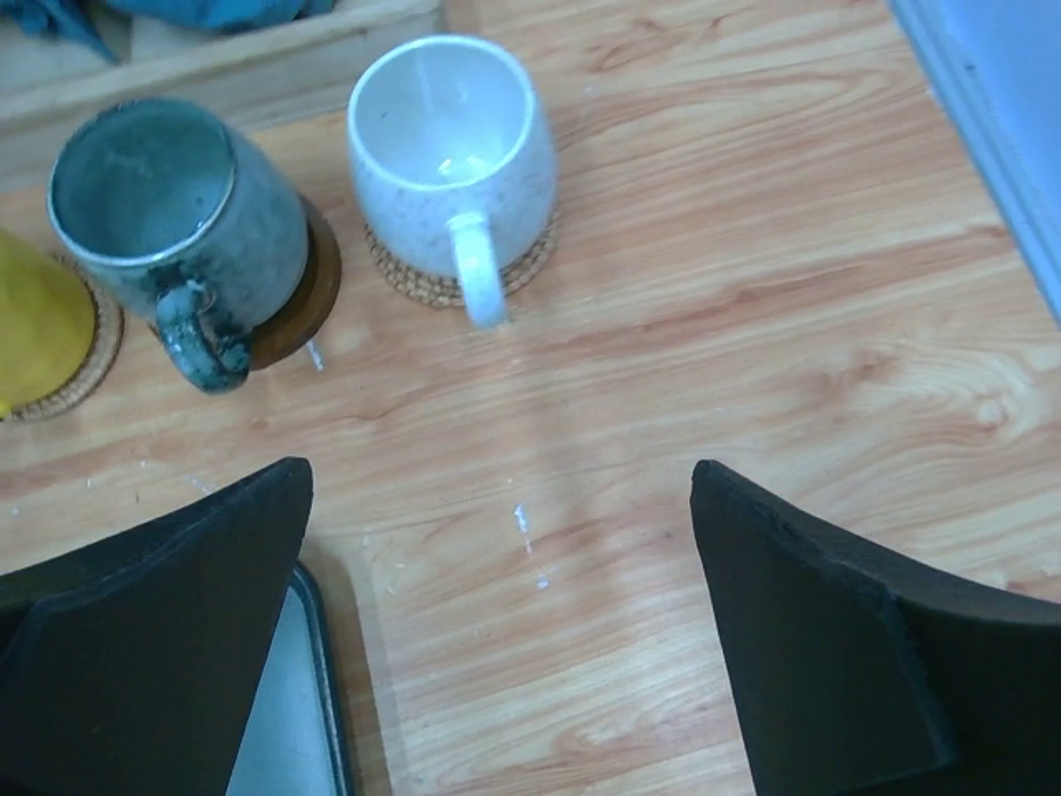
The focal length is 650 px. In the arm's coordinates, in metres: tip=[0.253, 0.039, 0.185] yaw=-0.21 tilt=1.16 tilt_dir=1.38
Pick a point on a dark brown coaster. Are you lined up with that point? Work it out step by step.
Dark brown coaster: at (300, 319)
Going straight down, the gripper lands at: (531, 536)
Offset right in the image ≈ -0.120 m
Offset up in the image ≈ 0.110 m
Image right, in the arm's axes = (cos(yaw), sin(yaw)) = (cos(-0.21), sin(-0.21)) = (0.978, -0.208)
Image up, in the arm's axes = (-sin(yaw), cos(yaw)) = (0.208, 0.978)
Move = offset right × image right + offset up × image up = -0.120 × (0.978, -0.208) + 0.110 × (0.208, 0.978) = (-0.094, 0.133) m
Goal = tip + move = (0.253, 0.039) + (-0.094, 0.133) = (0.159, 0.172) m
Length of the move = √((-0.094)² + 0.133²) = 0.163 m
Lined up (within 0.02 m)? 0.163 ≥ 0.02, so no
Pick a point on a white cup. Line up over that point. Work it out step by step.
White cup: at (448, 125)
Going straight down, the gripper lands at: (531, 536)
Offset right in the image ≈ -0.037 m
Offset up in the image ≈ 0.189 m
Image right, in the arm's axes = (cos(yaw), sin(yaw)) = (cos(-0.21), sin(-0.21)) = (0.978, -0.208)
Image up, in the arm's axes = (-sin(yaw), cos(yaw)) = (0.208, 0.978)
Move = offset right × image right + offset up × image up = -0.037 × (0.978, -0.208) + 0.189 × (0.208, 0.978) = (0.003, 0.193) m
Goal = tip + move = (0.253, 0.039) + (0.003, 0.193) = (0.256, 0.232) m
Length of the move = √(0.003² + 0.193²) = 0.193 m
Lined up already (within 0.02 m)? 0.193 ≥ 0.02, so no
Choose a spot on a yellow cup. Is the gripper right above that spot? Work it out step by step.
Yellow cup: at (45, 305)
Going straight down, the gripper lands at: (531, 536)
Offset right in the image ≈ -0.229 m
Offset up in the image ≈ 0.104 m
Image right, in the arm's axes = (cos(yaw), sin(yaw)) = (cos(-0.21), sin(-0.21)) = (0.978, -0.208)
Image up, in the arm's axes = (-sin(yaw), cos(yaw)) = (0.208, 0.978)
Move = offset right × image right + offset up × image up = -0.229 × (0.978, -0.208) + 0.104 × (0.208, 0.978) = (-0.202, 0.149) m
Goal = tip + move = (0.253, 0.039) + (-0.202, 0.149) = (0.051, 0.188) m
Length of the move = √((-0.202)² + 0.149²) = 0.251 m
Lined up (within 0.02 m)? 0.251 ≥ 0.02, so no
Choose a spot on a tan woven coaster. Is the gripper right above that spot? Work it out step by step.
Tan woven coaster: at (436, 291)
Going straight down, the gripper lands at: (531, 536)
Offset right in the image ≈ -0.050 m
Offset up in the image ≈ 0.127 m
Image right, in the arm's axes = (cos(yaw), sin(yaw)) = (cos(-0.21), sin(-0.21)) = (0.978, -0.208)
Image up, in the arm's axes = (-sin(yaw), cos(yaw)) = (0.208, 0.978)
Move = offset right × image right + offset up × image up = -0.050 × (0.978, -0.208) + 0.127 × (0.208, 0.978) = (-0.022, 0.135) m
Goal = tip + move = (0.253, 0.039) + (-0.022, 0.135) = (0.231, 0.174) m
Length of the move = √((-0.022)² + 0.135²) = 0.137 m
Lined up (within 0.02 m)? 0.137 ≥ 0.02, so no
